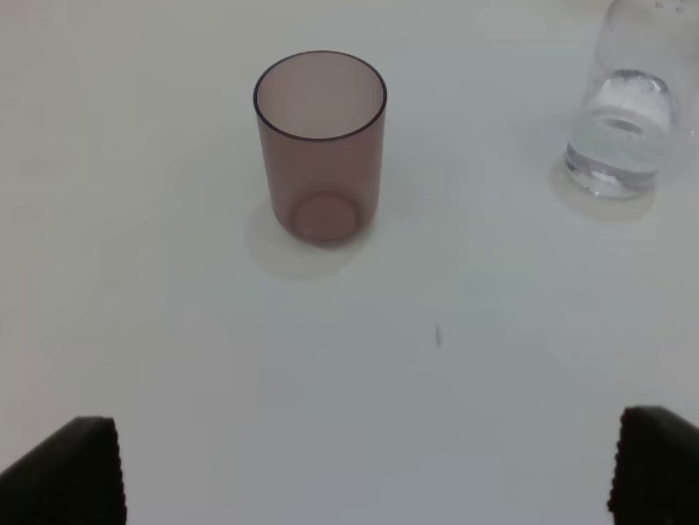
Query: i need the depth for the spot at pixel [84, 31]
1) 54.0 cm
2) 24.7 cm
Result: 1
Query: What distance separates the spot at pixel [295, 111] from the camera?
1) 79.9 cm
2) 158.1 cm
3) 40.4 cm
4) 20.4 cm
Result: 3
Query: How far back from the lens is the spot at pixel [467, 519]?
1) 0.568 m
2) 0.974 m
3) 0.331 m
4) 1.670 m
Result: 3
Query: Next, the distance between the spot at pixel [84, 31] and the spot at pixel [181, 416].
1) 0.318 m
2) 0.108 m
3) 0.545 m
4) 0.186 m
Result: 1
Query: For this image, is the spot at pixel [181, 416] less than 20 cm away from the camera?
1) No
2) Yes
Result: 1
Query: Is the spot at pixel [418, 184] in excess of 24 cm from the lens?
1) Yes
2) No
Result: 1
